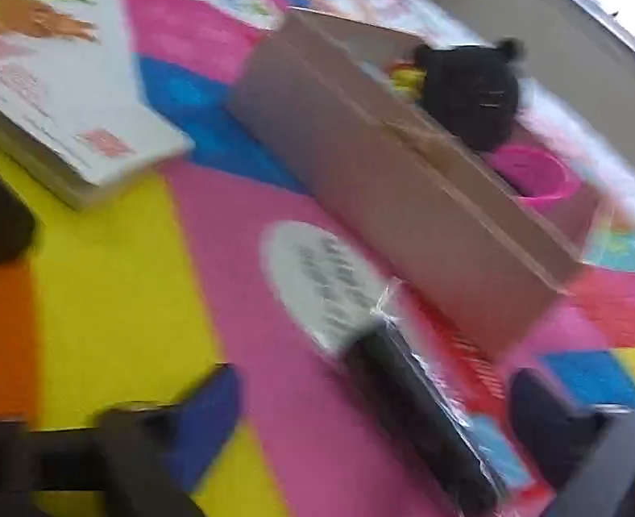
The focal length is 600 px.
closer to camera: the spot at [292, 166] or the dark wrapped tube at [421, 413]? The dark wrapped tube at [421, 413], by the look of it.
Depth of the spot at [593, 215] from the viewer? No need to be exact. 39cm, roughly.
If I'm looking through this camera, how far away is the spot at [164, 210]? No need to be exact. I'd say 22cm.
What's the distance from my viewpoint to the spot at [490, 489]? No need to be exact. 18cm or so.
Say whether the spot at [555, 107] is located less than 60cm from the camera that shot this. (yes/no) No.
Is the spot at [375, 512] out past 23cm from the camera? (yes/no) No.
